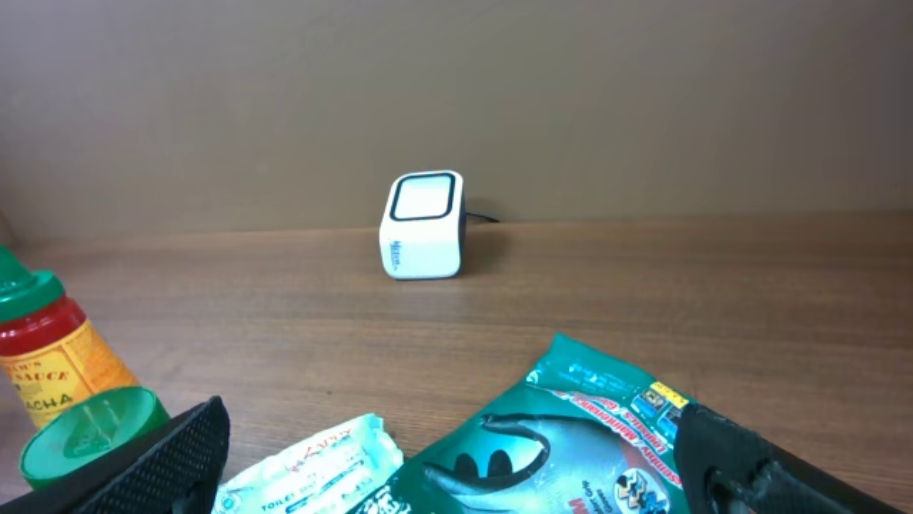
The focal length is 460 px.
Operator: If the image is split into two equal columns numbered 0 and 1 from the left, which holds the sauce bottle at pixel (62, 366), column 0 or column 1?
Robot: column 0
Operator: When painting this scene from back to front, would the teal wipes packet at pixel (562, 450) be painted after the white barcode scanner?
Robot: yes
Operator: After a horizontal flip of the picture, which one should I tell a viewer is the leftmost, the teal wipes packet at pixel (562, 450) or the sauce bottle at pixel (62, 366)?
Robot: the teal wipes packet
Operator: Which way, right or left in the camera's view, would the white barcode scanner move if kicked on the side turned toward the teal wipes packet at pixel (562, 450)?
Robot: left
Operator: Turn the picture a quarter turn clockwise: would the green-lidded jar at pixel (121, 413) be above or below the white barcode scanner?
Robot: above
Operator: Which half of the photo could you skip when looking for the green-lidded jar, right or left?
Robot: right
